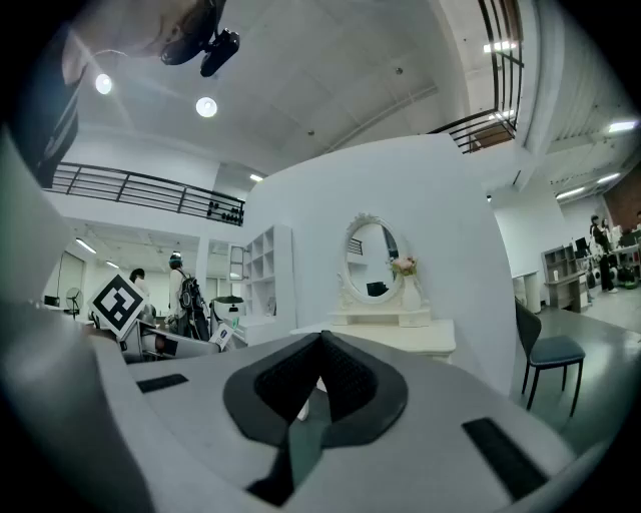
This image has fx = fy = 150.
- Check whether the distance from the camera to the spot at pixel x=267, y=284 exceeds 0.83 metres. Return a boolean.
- true
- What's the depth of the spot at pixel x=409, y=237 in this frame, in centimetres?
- About 94.3 centimetres.
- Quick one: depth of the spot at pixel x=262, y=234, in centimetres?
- I'd say 189.4 centimetres.
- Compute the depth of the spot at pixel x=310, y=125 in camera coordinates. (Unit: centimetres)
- I'd estimate 367.7 centimetres.
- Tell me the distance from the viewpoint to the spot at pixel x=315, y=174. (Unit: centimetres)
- Looks like 169.4 centimetres.
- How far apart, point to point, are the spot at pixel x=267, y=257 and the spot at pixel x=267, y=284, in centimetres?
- That's roughly 48.0 centimetres.
